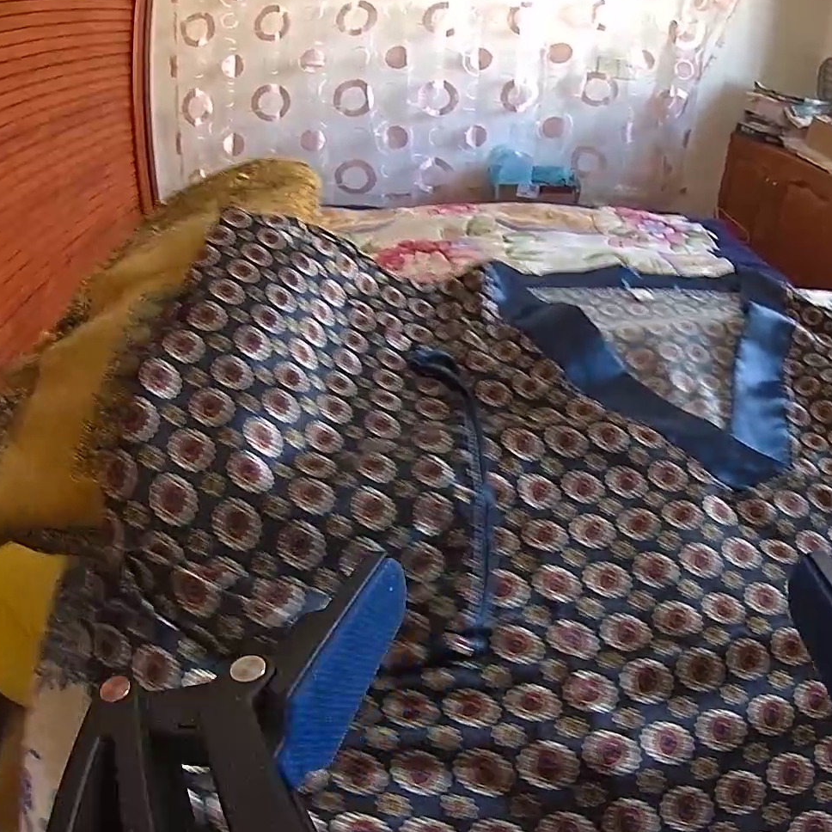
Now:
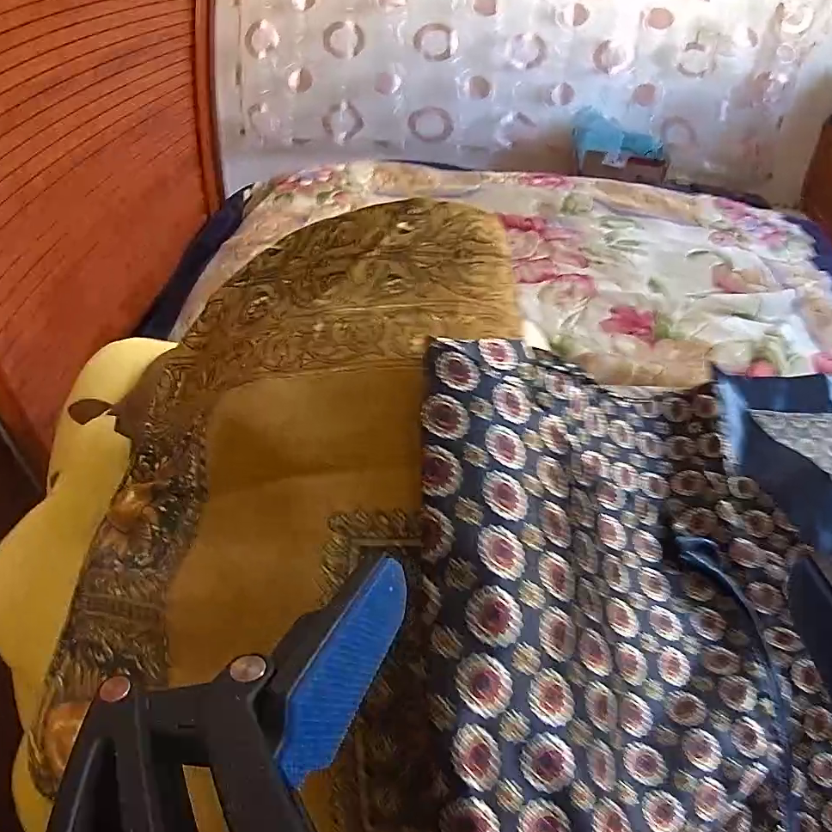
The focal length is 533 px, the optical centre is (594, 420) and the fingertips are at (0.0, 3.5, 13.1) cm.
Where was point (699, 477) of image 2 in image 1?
[459, 324]
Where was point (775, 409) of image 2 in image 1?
[555, 286]
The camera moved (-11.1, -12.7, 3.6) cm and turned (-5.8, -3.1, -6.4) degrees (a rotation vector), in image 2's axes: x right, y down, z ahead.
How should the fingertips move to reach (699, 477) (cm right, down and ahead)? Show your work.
In image 1: (459, 324)
Lens distortion: small
With the camera's turn undone = (459, 324) rotated by (5.8, 3.1, 6.4) degrees = (501, 255)
Disparity in y = 255 - 477 = -222 px
Pixels from centre = 255 - 420 = -165 px
Depth = (focal length × move down - pixels from centre × move ahead) / disparity = (533 × (-12.7) - (-165) × 3.6) / (-222) = (-6769.1 - (-594)) / (-222) = -6175.1 / (-222) = 27.8 cm
Right of the camera = (x - centre x) × depth / focal length = (699 - 594) × 27.8 / 533 = 5.5 cm
Down from the camera = (y - centre y) × depth / focal length = (477 - 420) × 27.8 / 533 = 3.0 cm
Offset = (right, down, depth) - fingertips = (5.5, 3.0, 27.8) - (0.0, 3.5, 13.1) = (5.5, -0.5, 14.7) cm
Would the fingertips close on that exact spot? no
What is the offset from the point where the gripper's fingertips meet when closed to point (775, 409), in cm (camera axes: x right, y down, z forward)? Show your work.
In image 1: (555, 286)
Lens distortion: small
With the camera's turn undone = (555, 286) rotated by (5.8, 3.1, 6.4) degrees = (602, 225)
Disparity in y = 225 - 409 = -184 px
Pixels from centre = 225 - 420 = -195 px
Depth = (focal length × move down - pixels from centre × move ahead) / disparity = (533 × (-12.7) - (-195) × 3.6) / (-184) = (-6769.1 - (-702)) / (-184) = -6067.1 / (-184) = 33.0 cm
Right of the camera ≈ 11.7 cm
Down from the camera ≈ -0.7 cm
Offset = (right, down, depth) - fingertips = (11.7, -0.7, 33.0) - (0.0, 3.5, 13.1) = (11.7, -4.2, 19.9) cm
Would the fingertips close on that exact spot? no
